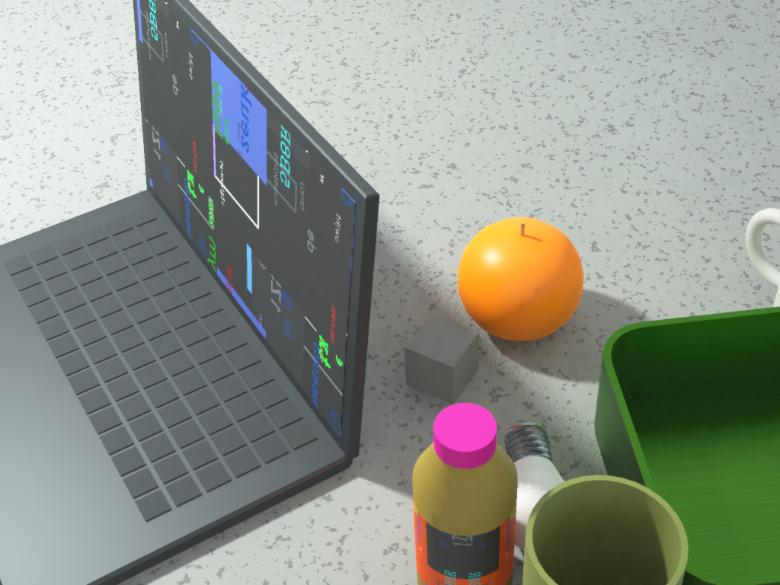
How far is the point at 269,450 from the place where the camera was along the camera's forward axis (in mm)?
695

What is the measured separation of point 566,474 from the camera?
0.689 meters

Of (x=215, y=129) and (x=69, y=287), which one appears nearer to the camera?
(x=215, y=129)

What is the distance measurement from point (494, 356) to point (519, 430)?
0.096 m

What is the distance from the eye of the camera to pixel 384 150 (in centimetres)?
92.7

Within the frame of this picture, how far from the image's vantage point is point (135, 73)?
3.359ft

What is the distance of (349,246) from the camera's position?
60.2 centimetres

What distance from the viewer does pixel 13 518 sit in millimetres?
668

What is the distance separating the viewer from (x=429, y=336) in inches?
28.66

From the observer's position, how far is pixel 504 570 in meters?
0.607

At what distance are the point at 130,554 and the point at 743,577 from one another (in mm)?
335

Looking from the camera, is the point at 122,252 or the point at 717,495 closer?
the point at 717,495

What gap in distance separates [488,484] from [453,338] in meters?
0.178

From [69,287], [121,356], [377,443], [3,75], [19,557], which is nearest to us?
[19,557]

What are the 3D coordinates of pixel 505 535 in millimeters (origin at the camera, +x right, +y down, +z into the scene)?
(58, 122, 585)

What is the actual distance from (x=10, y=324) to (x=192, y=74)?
21.3 centimetres

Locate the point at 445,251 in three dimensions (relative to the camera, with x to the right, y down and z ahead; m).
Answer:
(0.040, -0.029, 0.836)
